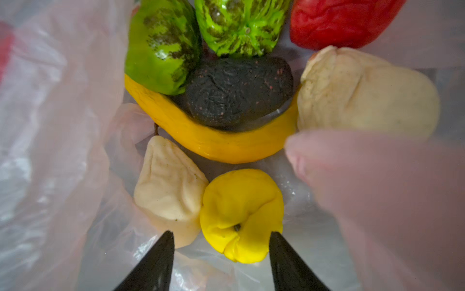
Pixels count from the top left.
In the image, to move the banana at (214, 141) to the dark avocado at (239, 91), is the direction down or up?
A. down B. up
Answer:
B
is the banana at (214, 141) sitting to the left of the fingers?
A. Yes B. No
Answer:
A
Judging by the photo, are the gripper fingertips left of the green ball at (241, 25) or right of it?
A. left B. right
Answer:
A
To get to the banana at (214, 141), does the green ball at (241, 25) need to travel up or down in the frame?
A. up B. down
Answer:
B
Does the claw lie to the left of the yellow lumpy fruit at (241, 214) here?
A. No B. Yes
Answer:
B
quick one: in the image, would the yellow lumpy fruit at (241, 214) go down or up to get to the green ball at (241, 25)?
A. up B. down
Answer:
A
